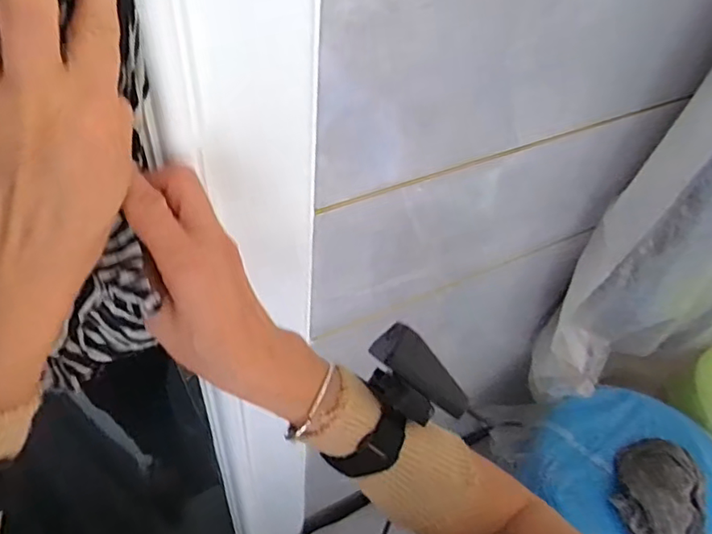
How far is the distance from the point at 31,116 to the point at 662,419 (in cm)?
100.7

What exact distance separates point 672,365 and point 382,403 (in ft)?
3.307

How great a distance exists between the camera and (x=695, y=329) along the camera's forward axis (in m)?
1.049

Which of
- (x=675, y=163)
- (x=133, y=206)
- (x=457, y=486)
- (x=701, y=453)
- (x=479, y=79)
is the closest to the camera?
(x=133, y=206)

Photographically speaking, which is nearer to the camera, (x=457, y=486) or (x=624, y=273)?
(x=457, y=486)

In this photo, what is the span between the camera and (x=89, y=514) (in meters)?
1.316

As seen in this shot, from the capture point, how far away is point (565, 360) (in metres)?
0.824

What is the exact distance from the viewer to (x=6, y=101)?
8.35 inches

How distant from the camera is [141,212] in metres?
0.283

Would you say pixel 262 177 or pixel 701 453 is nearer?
pixel 262 177

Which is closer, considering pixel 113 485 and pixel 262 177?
pixel 262 177

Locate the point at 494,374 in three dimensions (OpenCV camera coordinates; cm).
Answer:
(23.6, 18.3, 97.0)

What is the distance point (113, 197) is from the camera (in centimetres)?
24.9

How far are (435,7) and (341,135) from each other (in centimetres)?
11.1

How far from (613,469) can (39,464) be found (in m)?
1.184

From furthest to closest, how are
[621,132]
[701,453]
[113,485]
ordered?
[113,485]
[701,453]
[621,132]

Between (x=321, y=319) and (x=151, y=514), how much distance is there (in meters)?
1.099

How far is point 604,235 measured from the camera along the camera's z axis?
0.668 meters

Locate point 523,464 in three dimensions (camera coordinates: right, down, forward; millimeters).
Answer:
(277, 328, 946)

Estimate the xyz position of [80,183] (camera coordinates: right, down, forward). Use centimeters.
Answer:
(-11.8, -3.6, 23.5)

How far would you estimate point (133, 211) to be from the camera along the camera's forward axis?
284 mm

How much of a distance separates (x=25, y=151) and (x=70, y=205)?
0.028 m

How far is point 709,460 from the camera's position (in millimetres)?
898
